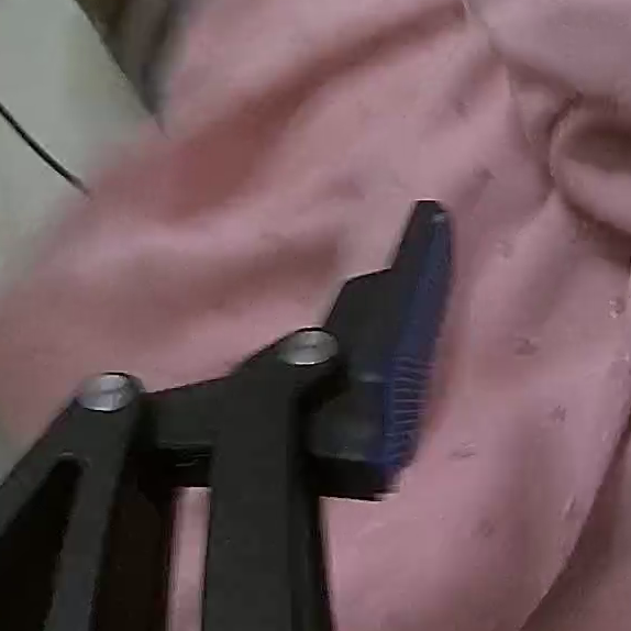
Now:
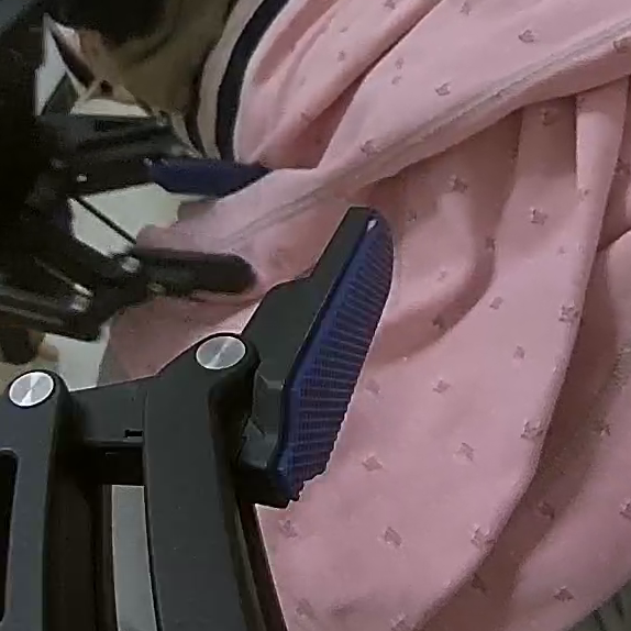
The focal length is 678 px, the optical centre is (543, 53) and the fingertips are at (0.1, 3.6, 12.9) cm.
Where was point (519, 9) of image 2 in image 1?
[564, 64]
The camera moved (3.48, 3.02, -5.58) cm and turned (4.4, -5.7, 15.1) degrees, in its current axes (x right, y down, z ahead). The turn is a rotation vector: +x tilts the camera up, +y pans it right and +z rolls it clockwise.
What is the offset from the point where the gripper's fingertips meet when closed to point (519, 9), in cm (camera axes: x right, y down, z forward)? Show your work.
Same point in image 1: (564, 64)
Lens distortion: small
Corrected for the turn = (564, 64) rotated by (-4.4, 5.7, -15.1) degrees = (640, 101)
Shift in x = 640 - 519 = 121 px
Pixels from centre = 640 - 543 = 97 px
Depth = (focal length · move right - pixels from centre · move ahead) / shift = (678 · 3.48 - 97 · (-5.58)) / 121 = (2359.44 - (-541.26)) / 121 = 2900.7 / 121 = 24.0 cm
Right of the camera = (x - centre x) · depth / focal length = (519 - 543) · 24.0 / 678 = -0.8 cm
Down from the camera = (y - centre y) · depth / focal length = (9 - 53) · 24.0 / 678 = -1.6 cm
Offset = (right, down, depth) - fingertips = (-0.8, -1.6, 24.0) - (0.1, 3.6, 12.9) = (-0.9, -5.2, 11.1) cm
Between the fingers? no
